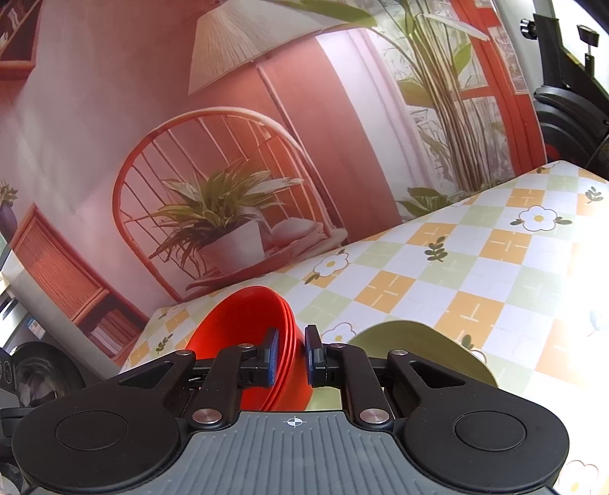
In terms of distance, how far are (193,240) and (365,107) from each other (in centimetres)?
42.2

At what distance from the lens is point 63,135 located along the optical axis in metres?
0.385

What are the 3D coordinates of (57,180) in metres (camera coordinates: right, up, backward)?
(-0.494, 0.181, -0.432)

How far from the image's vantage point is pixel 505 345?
7.40 inches

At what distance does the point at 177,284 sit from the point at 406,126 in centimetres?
59.0

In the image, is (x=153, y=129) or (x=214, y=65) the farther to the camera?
(x=153, y=129)

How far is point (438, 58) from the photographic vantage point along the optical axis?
0.353 meters

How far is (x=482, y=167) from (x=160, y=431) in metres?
0.628

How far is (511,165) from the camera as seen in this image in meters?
0.435

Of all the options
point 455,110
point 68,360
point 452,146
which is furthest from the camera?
point 68,360

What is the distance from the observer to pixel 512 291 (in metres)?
0.220

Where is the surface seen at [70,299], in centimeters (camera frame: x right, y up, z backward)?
(-59.7, -9.0, -59.9)

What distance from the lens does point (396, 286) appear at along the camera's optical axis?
319 mm

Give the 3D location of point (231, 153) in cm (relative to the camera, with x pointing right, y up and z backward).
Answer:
(-10.5, 19.7, -46.6)

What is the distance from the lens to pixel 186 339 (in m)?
0.463

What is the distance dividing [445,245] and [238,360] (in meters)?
0.324

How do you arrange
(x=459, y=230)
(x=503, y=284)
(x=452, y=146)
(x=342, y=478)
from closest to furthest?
(x=342, y=478) → (x=503, y=284) → (x=459, y=230) → (x=452, y=146)

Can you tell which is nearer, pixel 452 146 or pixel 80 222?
pixel 452 146

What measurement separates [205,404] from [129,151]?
1.711ft

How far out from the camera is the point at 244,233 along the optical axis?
1.859ft

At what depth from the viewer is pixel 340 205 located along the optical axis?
0.538 metres

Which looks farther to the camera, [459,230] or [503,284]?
[459,230]

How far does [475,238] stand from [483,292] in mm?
93
